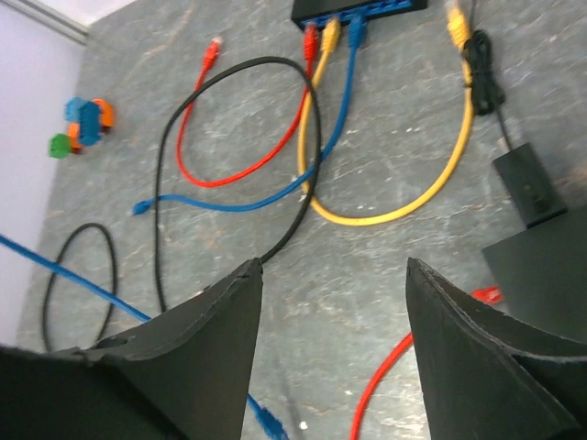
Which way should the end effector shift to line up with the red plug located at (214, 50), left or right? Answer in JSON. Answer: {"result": "left"}
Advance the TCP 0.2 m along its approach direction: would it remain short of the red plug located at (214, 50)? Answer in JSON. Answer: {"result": true}
